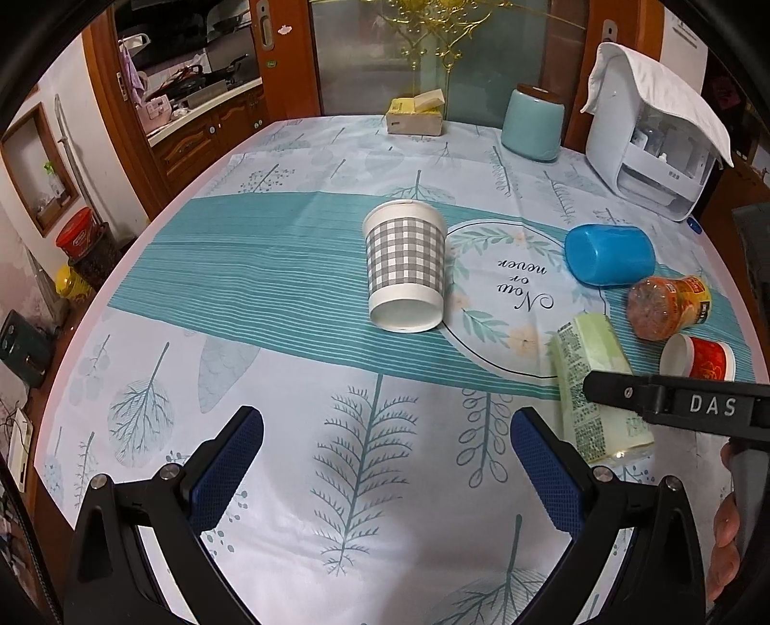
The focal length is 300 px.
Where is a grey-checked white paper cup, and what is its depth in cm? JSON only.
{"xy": [404, 233], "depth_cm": 20.4}
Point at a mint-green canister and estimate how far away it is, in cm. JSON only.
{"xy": [533, 122], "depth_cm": 36.5}
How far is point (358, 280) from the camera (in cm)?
26.3
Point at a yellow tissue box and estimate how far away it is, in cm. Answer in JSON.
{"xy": [402, 118], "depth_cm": 43.9}
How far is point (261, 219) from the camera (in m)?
0.325
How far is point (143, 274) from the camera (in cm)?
28.8
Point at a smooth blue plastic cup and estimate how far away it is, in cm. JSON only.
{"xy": [602, 255], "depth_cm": 22.0}
